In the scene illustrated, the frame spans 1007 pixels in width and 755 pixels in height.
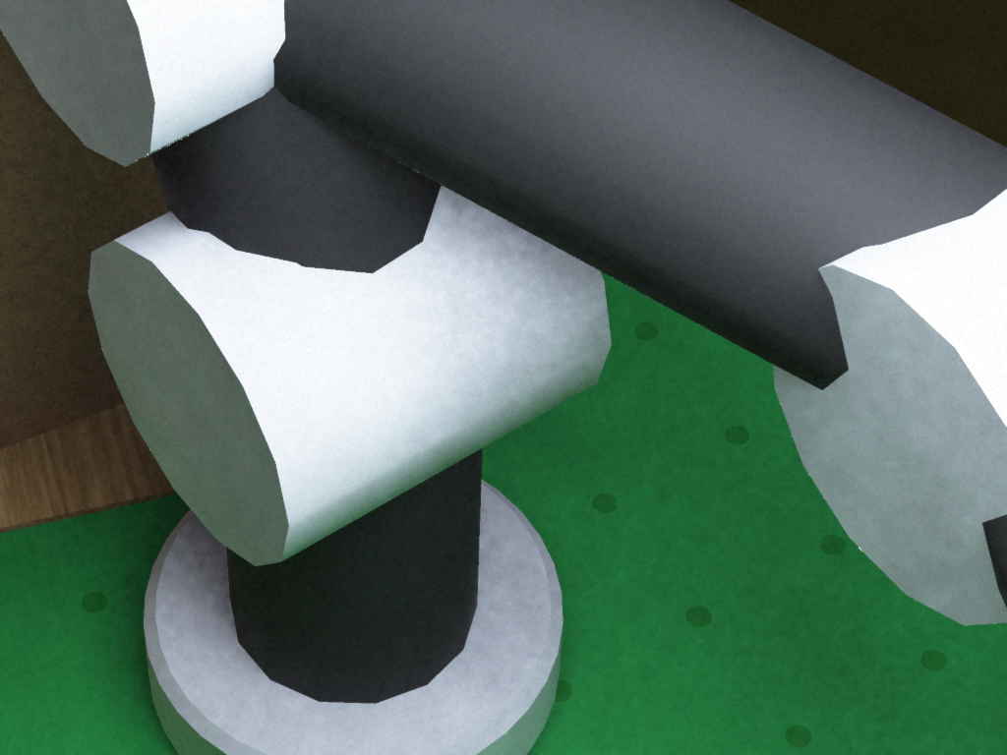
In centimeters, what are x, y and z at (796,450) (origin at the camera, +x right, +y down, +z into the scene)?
(10.1, 2.5, 110.9)

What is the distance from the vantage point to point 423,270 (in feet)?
2.856

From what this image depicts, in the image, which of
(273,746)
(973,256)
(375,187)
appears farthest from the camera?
(273,746)

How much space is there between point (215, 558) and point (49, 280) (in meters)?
0.106

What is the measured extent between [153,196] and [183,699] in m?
0.165

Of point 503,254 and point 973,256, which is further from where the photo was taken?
point 503,254

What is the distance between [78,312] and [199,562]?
9.8 centimetres

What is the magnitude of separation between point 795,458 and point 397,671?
18.8 centimetres

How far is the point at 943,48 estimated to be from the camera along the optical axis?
222.2 cm

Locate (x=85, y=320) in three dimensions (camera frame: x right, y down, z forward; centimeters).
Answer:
(-13.9, -1.9, 107.0)

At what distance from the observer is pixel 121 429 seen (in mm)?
1104

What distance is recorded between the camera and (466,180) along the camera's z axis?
0.825 metres

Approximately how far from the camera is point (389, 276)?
2.845 ft

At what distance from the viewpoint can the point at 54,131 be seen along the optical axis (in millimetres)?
998

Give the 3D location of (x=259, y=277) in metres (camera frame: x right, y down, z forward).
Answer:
(-0.065, -0.027, 0.857)

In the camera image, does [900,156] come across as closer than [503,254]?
Yes

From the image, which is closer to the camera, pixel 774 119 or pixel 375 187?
pixel 774 119

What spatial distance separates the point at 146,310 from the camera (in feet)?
2.896

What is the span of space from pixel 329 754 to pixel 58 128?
210 mm

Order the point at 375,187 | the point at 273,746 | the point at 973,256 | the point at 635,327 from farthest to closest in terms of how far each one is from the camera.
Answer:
the point at 635,327 > the point at 273,746 > the point at 375,187 > the point at 973,256

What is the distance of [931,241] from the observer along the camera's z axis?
0.786 meters

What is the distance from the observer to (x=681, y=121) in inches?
31.40

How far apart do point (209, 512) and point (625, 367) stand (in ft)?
0.822
